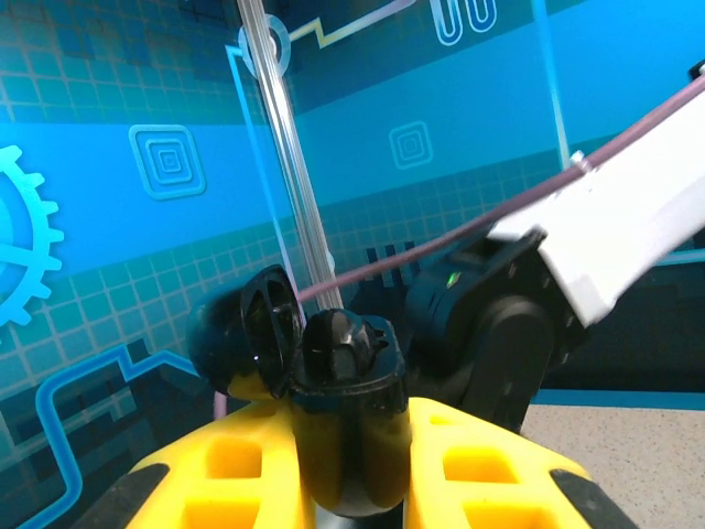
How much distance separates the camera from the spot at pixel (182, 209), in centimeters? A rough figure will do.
68 cm
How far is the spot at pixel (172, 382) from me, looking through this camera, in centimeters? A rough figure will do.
63 cm
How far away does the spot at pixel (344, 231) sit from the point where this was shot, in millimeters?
895 mm
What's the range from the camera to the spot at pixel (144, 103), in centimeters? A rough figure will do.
65 cm
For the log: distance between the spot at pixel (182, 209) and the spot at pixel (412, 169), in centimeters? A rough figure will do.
40 cm
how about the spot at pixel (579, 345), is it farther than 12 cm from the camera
yep
